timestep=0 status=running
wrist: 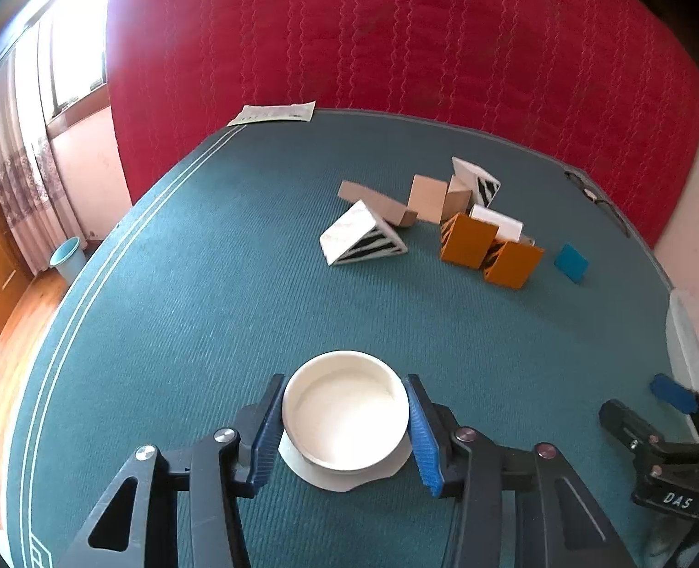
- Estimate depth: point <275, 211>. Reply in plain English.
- Maybe 0.230 metres.
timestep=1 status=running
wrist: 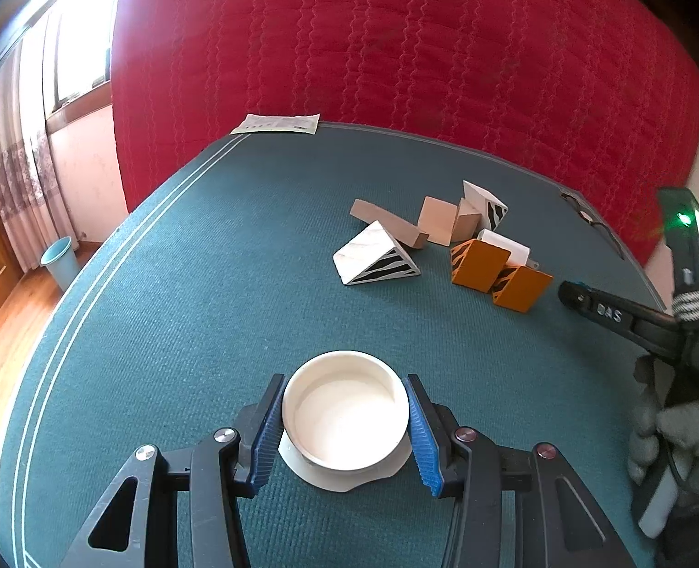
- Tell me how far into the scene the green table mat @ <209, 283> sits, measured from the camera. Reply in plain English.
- The depth is 0.176 metres.
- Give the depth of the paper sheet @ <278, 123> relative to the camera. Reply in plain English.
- I'd say 0.432 metres.
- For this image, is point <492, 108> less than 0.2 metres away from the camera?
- No.
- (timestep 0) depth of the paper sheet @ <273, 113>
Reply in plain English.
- Estimated at 0.428 metres.
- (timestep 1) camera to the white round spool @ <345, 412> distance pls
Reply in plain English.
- Its depth is about 0.107 metres.
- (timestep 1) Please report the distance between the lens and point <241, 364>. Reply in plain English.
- About 0.139 metres from the camera.
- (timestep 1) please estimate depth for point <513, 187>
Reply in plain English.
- 0.384 metres.
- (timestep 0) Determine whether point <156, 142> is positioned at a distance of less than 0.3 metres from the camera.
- No.
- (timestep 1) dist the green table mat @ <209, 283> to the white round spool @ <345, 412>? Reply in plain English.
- Estimated: 0.127 metres.
